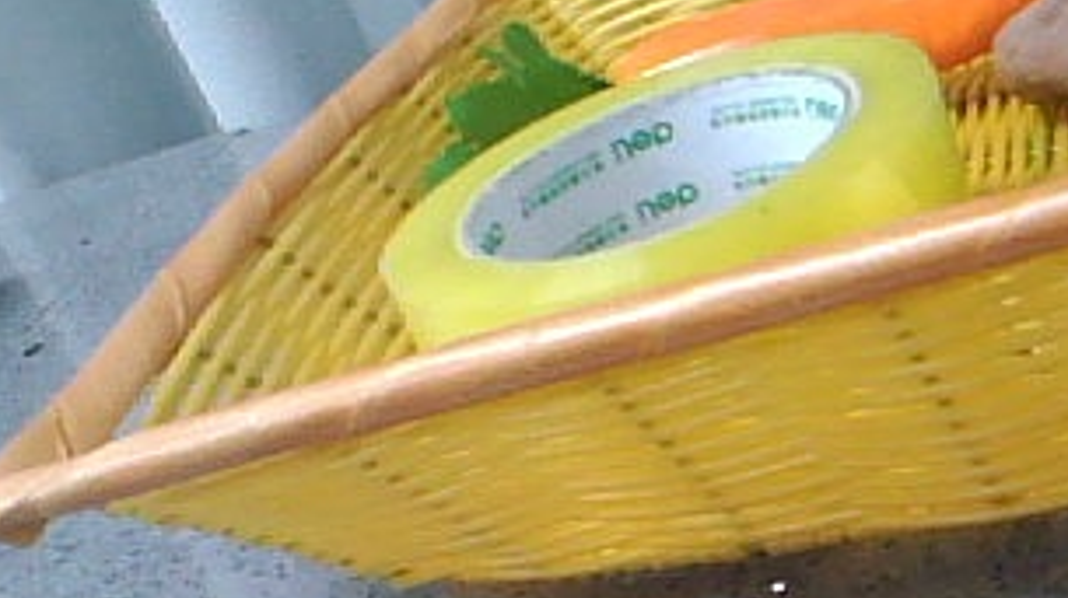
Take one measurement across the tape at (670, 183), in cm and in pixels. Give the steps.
Actual span ≈ 11.1 cm
Opposite edges: (379, 260), (947, 94)
Apparent span = √((947 - 379)² + (260 - 94)²) = 592 px
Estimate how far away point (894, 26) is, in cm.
42.4
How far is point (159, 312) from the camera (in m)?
0.332
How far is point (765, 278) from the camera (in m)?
0.223
